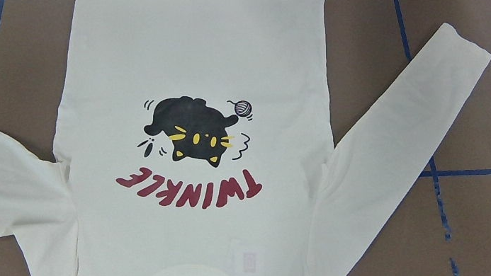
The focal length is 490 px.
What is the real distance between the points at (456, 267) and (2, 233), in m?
0.730
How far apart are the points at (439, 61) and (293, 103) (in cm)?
30.7
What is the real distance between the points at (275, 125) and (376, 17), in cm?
32.5
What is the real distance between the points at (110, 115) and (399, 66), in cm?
55.3
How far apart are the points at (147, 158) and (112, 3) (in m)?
0.337
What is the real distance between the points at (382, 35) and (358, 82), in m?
0.123
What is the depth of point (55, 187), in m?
0.809
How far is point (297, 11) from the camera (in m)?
0.982
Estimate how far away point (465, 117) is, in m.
0.909
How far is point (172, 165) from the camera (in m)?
0.841
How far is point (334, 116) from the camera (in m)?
0.889
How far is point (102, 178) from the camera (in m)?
0.821
